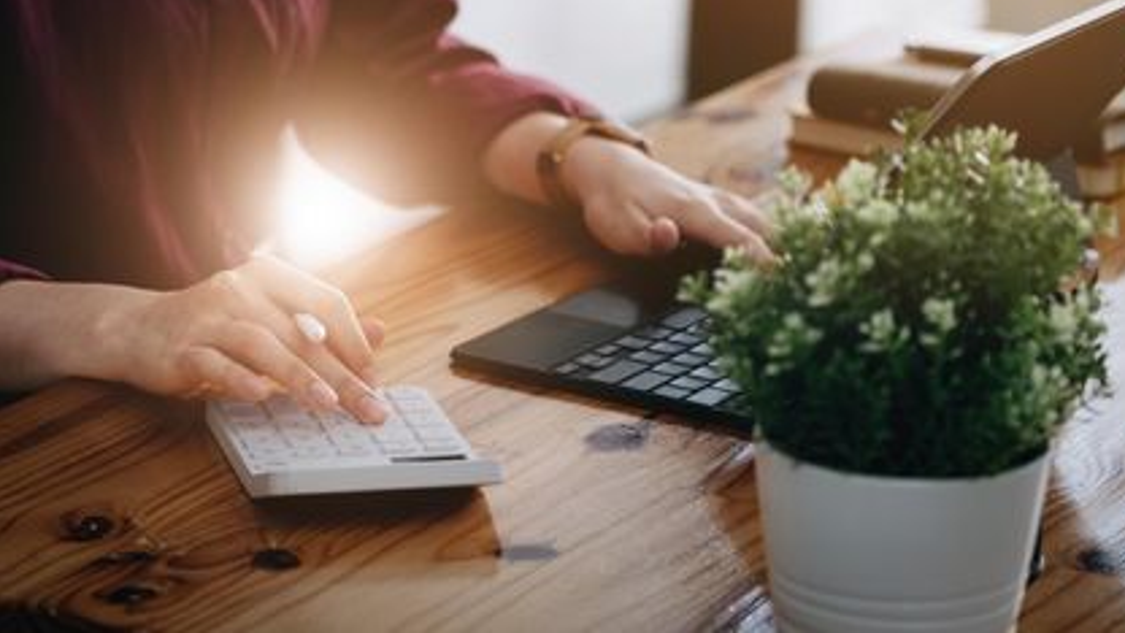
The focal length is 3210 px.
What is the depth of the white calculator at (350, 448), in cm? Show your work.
Edges: (206, 405), (501, 479)
Physical size ≈ 14.4 cm
Size in the image = sqrt((501 - 206)^2 + (479 - 405)^2) = 304 px
Depth = focal length * physical size / size in the image = 3210 * 14.4 / 304 = 152.1 cm
